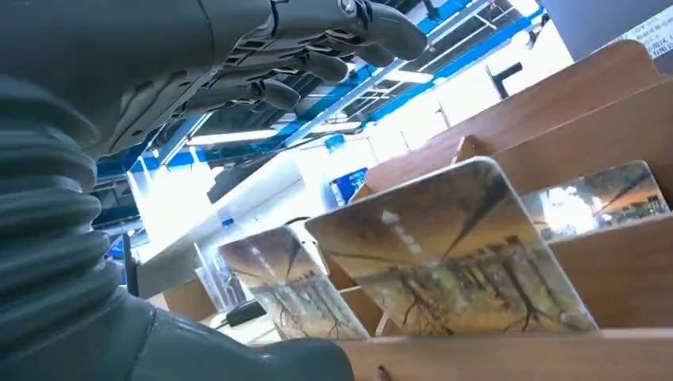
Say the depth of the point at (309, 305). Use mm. 135
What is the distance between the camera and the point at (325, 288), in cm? 12.3
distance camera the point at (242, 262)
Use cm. 14.3
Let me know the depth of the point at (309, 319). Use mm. 141
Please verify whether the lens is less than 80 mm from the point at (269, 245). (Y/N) N
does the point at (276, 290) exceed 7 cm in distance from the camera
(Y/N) Y
